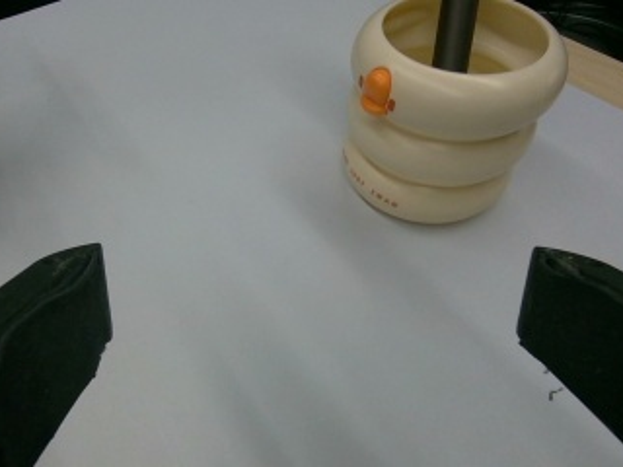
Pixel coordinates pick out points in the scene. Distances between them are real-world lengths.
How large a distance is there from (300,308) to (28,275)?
170 mm

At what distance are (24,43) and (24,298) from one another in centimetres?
44.2

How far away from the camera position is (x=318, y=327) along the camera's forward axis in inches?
8.78

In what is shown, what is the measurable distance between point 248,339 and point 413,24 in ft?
0.650

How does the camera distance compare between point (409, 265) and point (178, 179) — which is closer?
point (409, 265)

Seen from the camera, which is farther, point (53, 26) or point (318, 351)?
point (53, 26)

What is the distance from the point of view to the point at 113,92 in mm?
341

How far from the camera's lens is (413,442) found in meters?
0.192

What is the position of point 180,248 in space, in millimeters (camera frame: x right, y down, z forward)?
(-80, 9, 251)

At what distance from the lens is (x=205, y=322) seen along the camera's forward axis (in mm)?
224

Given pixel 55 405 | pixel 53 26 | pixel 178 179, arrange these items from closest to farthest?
pixel 55 405 < pixel 178 179 < pixel 53 26

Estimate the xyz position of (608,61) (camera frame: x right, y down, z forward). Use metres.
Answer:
(0.265, -0.155, 0.399)

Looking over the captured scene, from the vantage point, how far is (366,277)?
0.792 feet

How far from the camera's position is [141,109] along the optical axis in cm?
32.8

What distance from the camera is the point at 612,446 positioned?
0.194 meters

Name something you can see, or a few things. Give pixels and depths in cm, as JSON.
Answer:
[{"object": "holder", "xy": [450, 125], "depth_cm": 19.6}]

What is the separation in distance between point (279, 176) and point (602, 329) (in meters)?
0.230

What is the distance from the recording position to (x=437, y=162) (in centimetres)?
21.7
